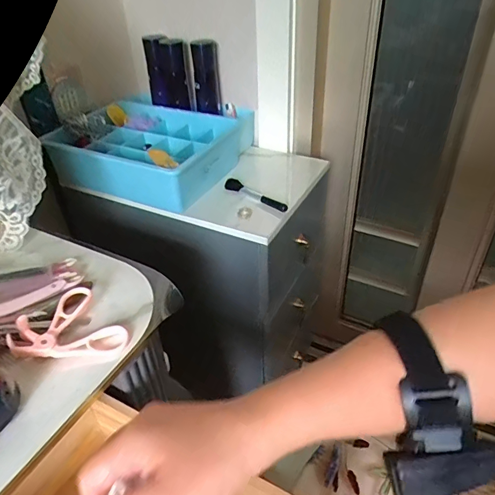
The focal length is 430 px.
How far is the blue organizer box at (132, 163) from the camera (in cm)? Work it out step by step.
Edge pixels: (41, 140), (240, 156)
Actual size across the view: about 36.0 cm
Size in the image = sqrt((240 - 41)^2 + (156 - 140)^2) = 200 px
Distance = focal length * actual size / size in the image = 430 * 36.0 / 200 = 77.4 cm
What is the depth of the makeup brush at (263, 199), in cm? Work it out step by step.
Edge pixels: (225, 182), (288, 208)
Actual size across the view: about 10.6 cm
Size in the image = sqrt((288 - 225)^2 + (208 - 182)^2) = 68 px
Distance = focal length * actual size / size in the image = 430 * 10.6 / 68 = 67.0 cm
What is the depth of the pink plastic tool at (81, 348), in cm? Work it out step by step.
Edge pixels: (5, 336), (128, 340)
Actual size across the view: about 11.0 cm
Size in the image = sqrt((128 - 5)^2 + (340 - 336)^2) = 123 px
Distance = focal length * actual size / size in the image = 430 * 11.0 / 123 = 38.5 cm
